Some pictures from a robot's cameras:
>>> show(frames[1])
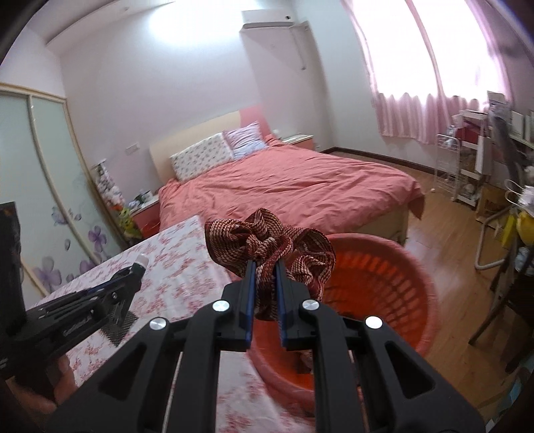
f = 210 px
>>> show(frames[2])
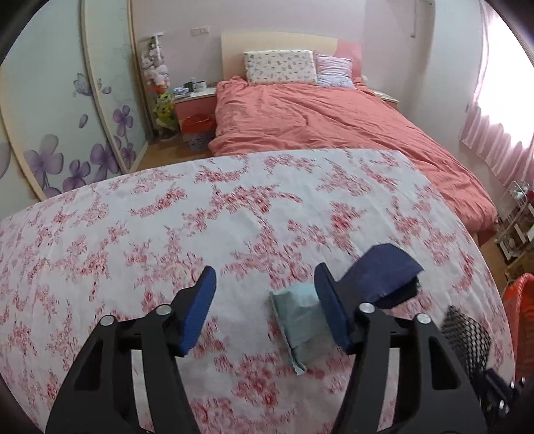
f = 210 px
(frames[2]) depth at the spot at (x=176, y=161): 5 feet
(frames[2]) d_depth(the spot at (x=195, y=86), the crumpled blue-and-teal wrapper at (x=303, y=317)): 5 feet
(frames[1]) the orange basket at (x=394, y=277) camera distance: 1 foot
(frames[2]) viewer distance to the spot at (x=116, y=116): 4 feet
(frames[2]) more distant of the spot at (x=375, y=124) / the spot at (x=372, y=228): the spot at (x=375, y=124)
